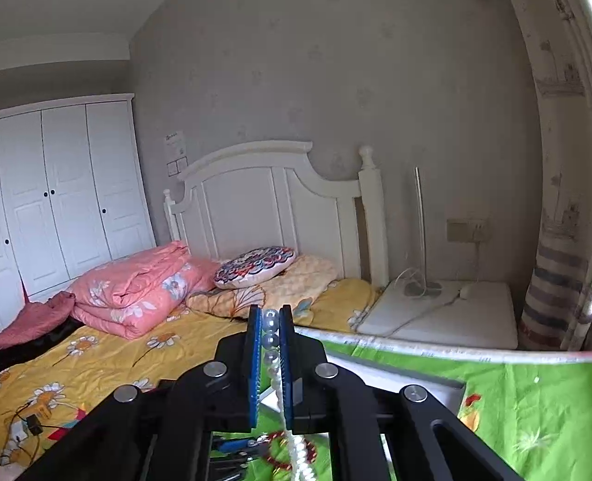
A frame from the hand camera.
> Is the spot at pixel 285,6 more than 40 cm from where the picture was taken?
yes
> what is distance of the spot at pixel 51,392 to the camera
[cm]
60.2
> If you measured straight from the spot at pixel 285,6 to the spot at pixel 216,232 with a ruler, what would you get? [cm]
137.8
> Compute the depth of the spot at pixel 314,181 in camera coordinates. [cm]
125.0
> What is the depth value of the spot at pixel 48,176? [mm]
1507
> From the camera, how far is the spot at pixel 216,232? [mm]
1730
